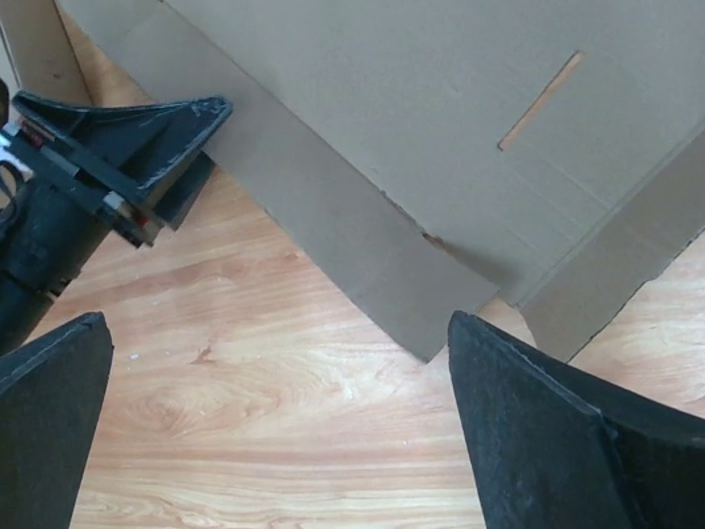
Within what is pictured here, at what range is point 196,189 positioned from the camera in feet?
1.197

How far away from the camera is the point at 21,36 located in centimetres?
39.7

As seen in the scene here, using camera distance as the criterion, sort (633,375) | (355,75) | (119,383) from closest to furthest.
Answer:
(633,375), (355,75), (119,383)

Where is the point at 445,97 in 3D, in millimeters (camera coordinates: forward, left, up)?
(325, -51, 92)

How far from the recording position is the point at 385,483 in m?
0.370

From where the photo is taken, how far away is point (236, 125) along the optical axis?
37.5 centimetres

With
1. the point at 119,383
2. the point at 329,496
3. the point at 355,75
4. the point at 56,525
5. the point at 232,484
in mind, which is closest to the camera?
the point at 56,525

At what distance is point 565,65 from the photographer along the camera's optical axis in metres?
0.298

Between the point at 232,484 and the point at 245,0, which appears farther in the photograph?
the point at 232,484

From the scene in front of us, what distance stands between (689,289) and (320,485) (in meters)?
0.248

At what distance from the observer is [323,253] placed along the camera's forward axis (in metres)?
0.345

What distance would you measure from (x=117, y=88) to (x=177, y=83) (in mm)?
66

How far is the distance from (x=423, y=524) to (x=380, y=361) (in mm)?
103

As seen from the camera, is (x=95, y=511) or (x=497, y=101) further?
(x=95, y=511)

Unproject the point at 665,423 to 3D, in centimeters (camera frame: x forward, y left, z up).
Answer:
(8.2, -4.1, -2.1)

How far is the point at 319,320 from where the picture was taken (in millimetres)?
376

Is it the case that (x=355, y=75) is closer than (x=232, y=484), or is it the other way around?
(x=355, y=75)

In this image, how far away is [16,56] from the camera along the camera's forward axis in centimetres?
38.6

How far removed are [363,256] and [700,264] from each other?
164 mm

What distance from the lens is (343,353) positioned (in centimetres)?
37.2

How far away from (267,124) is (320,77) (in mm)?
47

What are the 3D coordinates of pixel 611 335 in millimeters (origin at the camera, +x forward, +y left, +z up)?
(305, -128, -35)

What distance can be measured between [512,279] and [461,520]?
148 millimetres
